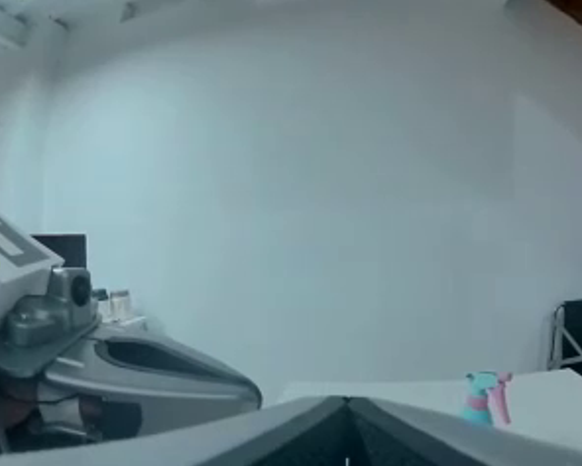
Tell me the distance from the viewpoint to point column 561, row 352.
It's 1.00 m away.

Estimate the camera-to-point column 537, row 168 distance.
Looks like 1.12 m.

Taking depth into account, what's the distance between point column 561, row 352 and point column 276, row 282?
About 1.46 m.

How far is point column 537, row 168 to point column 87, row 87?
Best guess: 2.76 m.

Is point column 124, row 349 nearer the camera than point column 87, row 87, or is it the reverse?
Point column 124, row 349 is in front.

